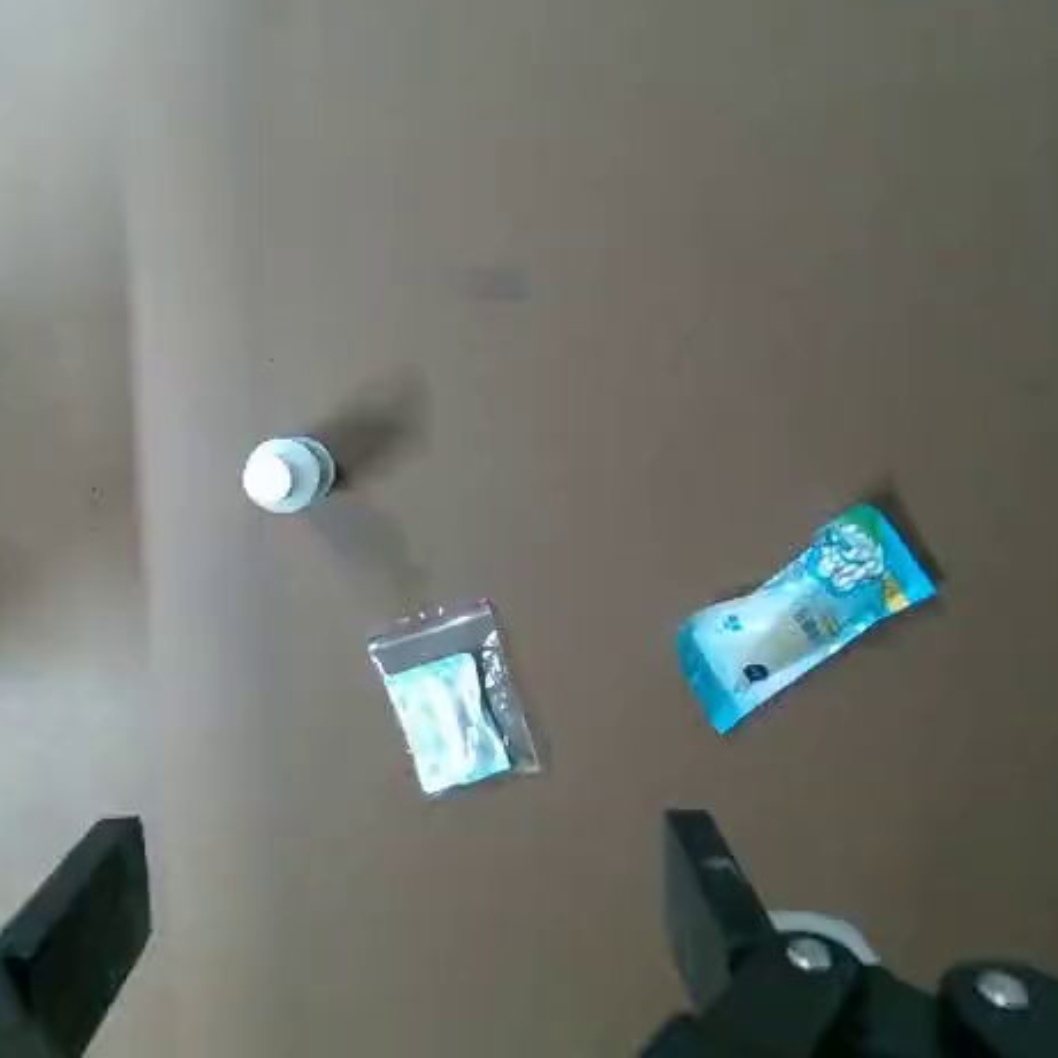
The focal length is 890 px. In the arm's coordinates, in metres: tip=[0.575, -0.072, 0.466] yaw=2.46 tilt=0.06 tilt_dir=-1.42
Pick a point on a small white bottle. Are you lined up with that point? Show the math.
Small white bottle: at (286, 474)
Where the gripper would land: (479, 538)
Error right in the picture ~ -0.110 m
Error up in the picture ~ 0.047 m
Picture right, in the arm's axes = (cos(yaw), sin(yaw)) = (cos(2.46), sin(2.46)) = (-0.777, 0.630)
Picture up, in the arm's axes = (-sin(yaw), cos(yaw)) = (-0.630, -0.777)
Move = error right * picture right + error up * picture up = -0.110 * (-0.777, 0.630) + 0.047 * (-0.630, -0.777) = (0.056, -0.106) m
Target = tip + move = (0.575, -0.072) + (0.056, -0.106) = (0.631, -0.178) m
Length of the move = sqrt(0.056**2 + (-0.106)**2) = 0.120 m
Lined up (within 0.02 m)? 0.120 >= 0.02, so no
